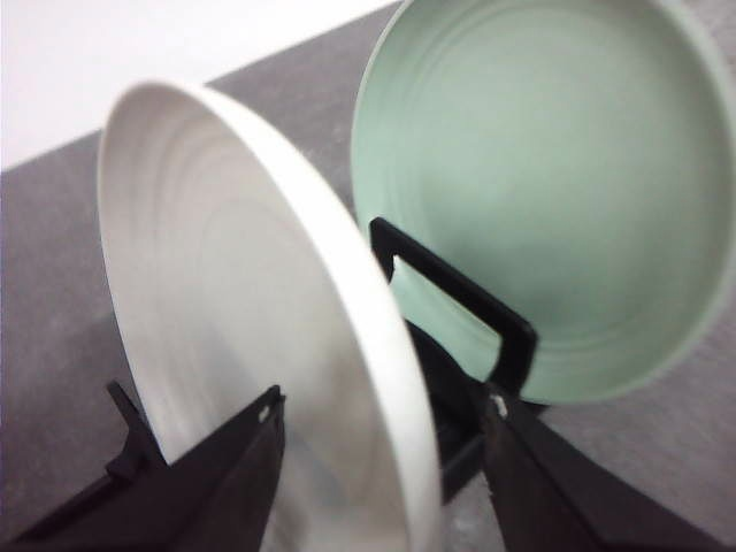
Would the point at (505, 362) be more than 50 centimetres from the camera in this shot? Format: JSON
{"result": false}
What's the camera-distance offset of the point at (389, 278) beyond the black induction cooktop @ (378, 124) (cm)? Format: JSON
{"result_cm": null}
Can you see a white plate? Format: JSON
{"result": true}
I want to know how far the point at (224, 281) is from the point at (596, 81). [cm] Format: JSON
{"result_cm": 16.9}
